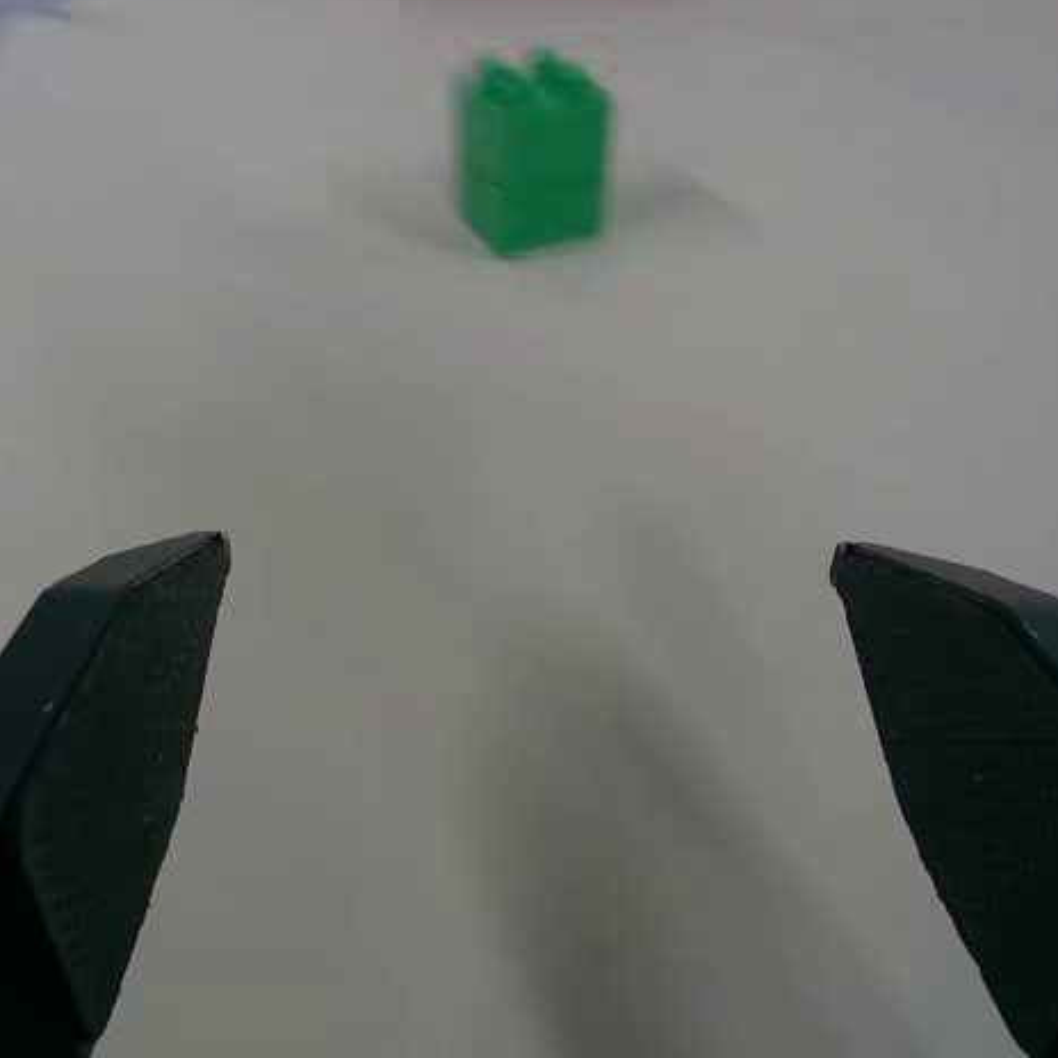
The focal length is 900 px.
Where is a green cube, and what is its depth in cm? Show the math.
Location: (534, 151)
Edges: (534, 51), (534, 251)
Span in pixels = 251 - 51 = 200 px
Physical span ≈ 5.6 cm
Distance from the camera = focal length × physical span / span in pixels = 900 × 5.6 / 200 = 25.2 cm
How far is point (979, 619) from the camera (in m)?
0.075
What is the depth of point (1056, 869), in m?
0.065
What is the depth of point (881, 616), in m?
0.093
